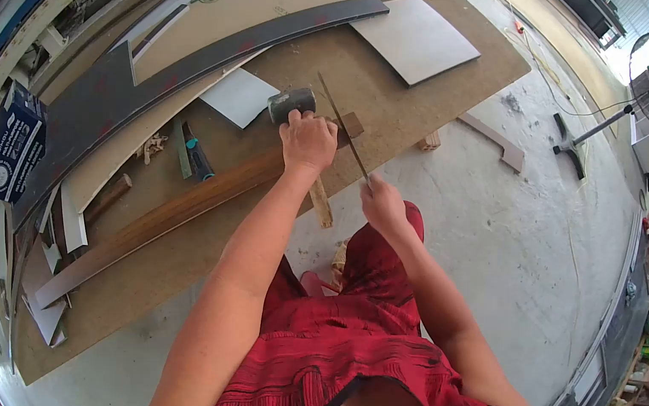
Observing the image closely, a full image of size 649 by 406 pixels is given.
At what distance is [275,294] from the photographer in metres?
0.514

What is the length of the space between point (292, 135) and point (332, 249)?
677mm

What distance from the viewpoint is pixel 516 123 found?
1245 millimetres

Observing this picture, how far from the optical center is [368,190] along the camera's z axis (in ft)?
1.422

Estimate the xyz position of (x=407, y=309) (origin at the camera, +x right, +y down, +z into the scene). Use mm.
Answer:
(158, 207, 457)

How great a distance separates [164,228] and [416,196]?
3.169 feet

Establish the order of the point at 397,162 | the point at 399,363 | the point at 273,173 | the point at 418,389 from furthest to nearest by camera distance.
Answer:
the point at 397,162 → the point at 273,173 → the point at 399,363 → the point at 418,389

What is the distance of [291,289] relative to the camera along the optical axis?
0.548 m

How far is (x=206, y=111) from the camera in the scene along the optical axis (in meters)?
0.493

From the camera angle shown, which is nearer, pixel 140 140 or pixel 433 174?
pixel 140 140

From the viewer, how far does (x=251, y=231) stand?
29.9cm

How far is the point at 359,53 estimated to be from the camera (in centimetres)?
52.7

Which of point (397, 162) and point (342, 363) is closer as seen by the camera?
point (342, 363)

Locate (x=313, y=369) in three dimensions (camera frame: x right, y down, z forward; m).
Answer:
(-0.011, 0.144, 0.194)

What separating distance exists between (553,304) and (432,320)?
4.717 feet

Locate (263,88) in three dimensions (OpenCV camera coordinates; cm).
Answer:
(-12.6, -22.9, 48.4)

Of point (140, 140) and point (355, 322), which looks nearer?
point (355, 322)

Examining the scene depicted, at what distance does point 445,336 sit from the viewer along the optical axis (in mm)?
323

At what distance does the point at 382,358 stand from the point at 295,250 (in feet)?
2.733

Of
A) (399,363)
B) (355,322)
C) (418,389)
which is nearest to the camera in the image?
(418,389)

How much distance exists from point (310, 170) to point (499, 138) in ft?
4.337

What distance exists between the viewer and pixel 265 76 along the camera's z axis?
1.681ft

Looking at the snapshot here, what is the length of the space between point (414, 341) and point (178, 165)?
1.599 ft
